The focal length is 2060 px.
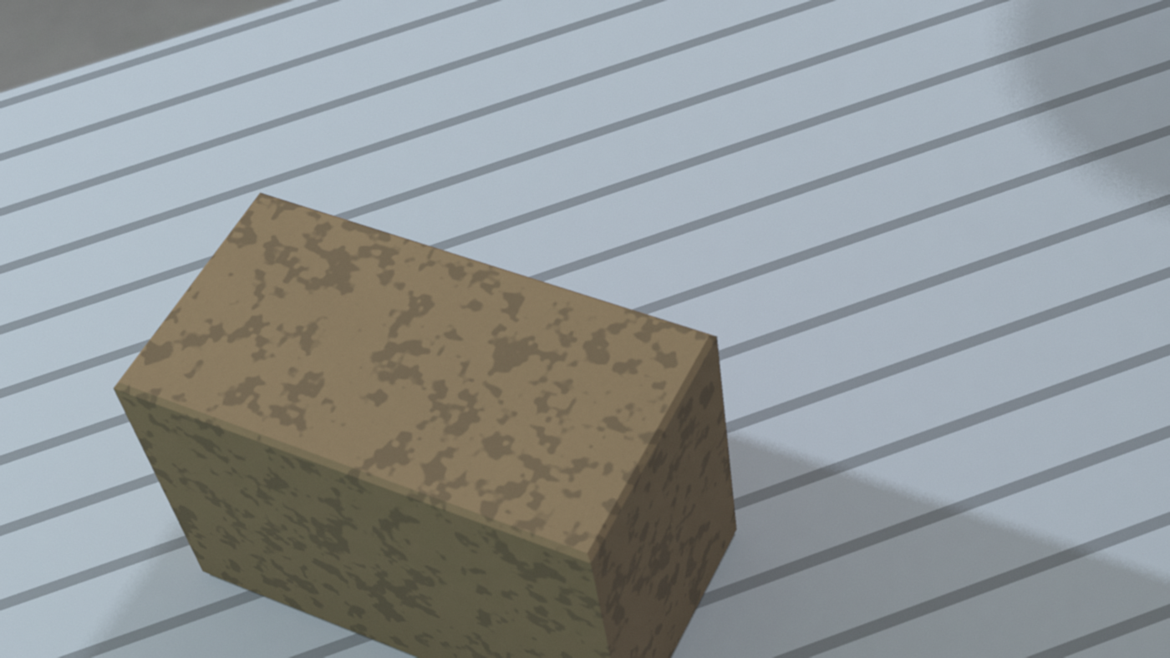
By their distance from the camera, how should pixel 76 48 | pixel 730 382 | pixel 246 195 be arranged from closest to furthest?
pixel 730 382, pixel 246 195, pixel 76 48

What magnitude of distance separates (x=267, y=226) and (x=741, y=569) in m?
0.09

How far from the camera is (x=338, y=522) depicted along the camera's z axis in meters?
0.29

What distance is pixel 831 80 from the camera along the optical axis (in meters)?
0.39

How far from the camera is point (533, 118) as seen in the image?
1.271 ft

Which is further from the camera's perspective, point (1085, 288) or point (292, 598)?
point (1085, 288)

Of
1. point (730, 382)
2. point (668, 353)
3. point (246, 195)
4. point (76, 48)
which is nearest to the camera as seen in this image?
point (668, 353)

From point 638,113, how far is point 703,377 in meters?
0.11

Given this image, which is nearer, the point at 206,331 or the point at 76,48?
the point at 206,331

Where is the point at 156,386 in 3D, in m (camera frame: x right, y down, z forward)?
(-0.060, 0.008, 0.291)

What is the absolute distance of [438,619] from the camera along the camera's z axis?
0.30 meters

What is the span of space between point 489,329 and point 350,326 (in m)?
0.02

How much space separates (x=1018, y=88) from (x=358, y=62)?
0.414 feet

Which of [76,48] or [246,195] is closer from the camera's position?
[246,195]

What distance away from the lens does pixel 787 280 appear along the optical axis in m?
0.36

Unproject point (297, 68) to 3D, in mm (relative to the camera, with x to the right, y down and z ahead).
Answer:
(-56, -51, 403)

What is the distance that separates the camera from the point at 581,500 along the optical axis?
27.1 cm

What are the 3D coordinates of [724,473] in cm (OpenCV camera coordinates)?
(2.1, 2.2, 31.0)

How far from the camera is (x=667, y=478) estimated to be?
28.5 cm

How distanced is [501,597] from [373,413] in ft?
0.10

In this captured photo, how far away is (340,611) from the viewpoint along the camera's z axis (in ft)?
1.04

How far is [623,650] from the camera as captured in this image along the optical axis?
0.950 ft

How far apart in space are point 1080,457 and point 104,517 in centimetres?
15.9
